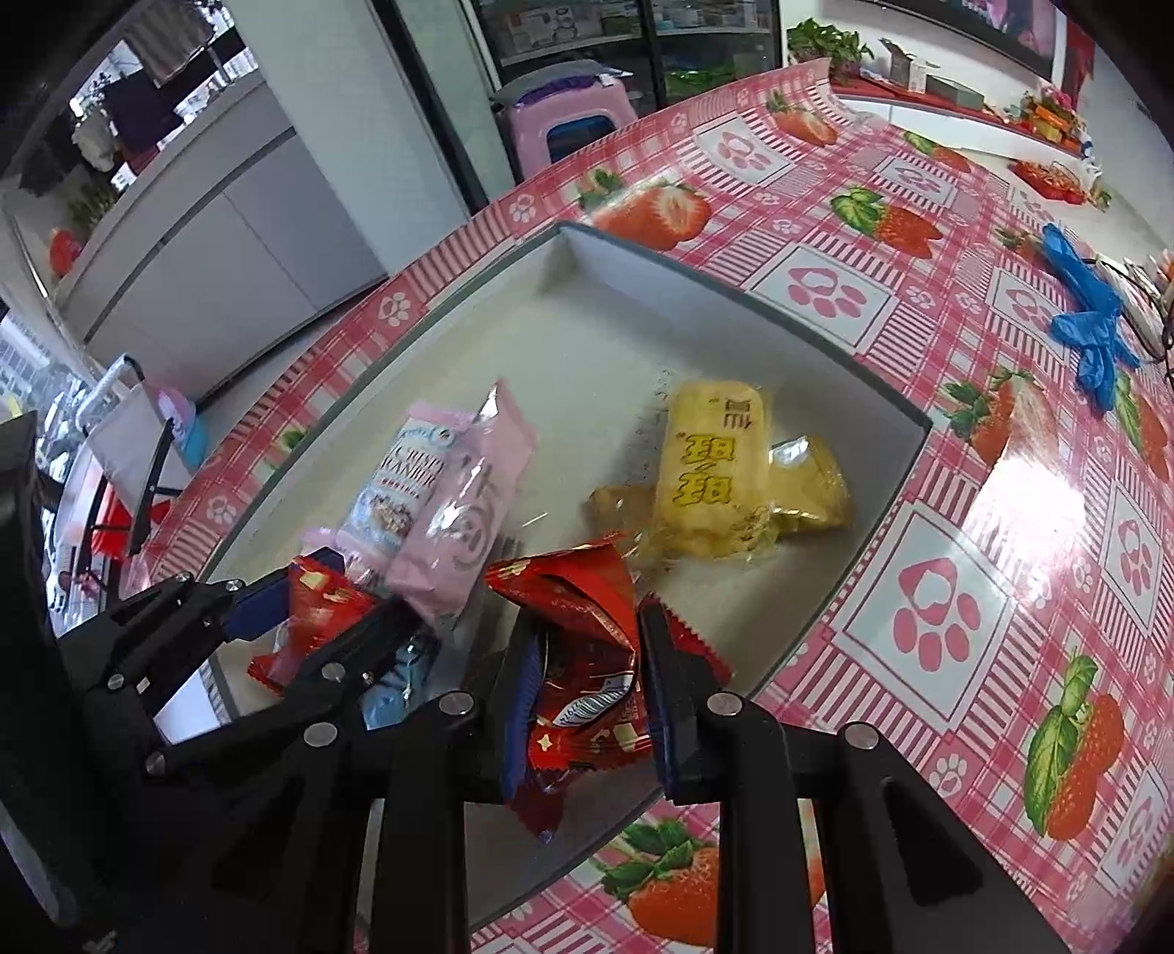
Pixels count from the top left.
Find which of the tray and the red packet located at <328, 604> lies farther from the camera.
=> tray
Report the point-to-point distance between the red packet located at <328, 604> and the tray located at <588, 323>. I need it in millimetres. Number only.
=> 175
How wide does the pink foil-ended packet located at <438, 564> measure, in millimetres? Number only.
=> 28
